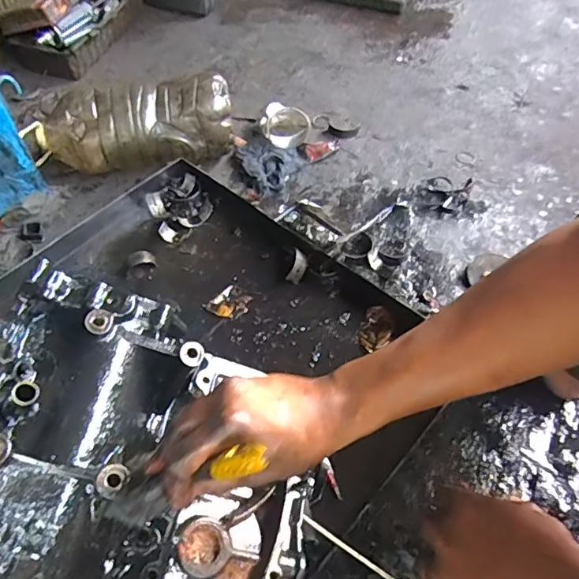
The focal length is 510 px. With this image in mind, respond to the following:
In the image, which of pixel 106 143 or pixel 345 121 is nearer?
pixel 106 143

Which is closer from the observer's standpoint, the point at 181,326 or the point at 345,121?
the point at 181,326

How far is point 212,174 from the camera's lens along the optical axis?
3.576ft

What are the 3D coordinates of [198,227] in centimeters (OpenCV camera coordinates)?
(-17.7, -12.0, 98.6)

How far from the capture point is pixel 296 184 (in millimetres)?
1073

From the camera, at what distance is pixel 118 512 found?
0.378m

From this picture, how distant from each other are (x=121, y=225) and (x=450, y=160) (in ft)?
2.359

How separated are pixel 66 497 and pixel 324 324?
553mm

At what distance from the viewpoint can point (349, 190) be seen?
1063 millimetres

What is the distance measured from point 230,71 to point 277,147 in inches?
13.67

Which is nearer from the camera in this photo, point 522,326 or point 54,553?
point 522,326

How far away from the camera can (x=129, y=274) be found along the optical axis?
919 mm

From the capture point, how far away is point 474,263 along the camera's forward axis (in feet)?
3.087

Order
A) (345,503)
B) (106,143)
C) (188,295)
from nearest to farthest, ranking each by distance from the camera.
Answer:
1. (345,503)
2. (188,295)
3. (106,143)

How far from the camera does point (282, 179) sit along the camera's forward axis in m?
1.066

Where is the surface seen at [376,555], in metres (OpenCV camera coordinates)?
(0.114, 0.348, 0.665)

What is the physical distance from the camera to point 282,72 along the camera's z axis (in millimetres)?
1334

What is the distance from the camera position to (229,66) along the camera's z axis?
1335 mm

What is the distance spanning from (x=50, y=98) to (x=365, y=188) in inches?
31.68

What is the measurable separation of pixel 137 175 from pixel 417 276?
24.40 inches

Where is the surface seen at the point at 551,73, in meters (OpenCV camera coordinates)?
(0.691, -0.569, 1.341)

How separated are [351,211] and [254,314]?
12.48 inches

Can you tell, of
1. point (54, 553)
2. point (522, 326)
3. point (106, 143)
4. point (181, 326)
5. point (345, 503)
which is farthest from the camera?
point (106, 143)
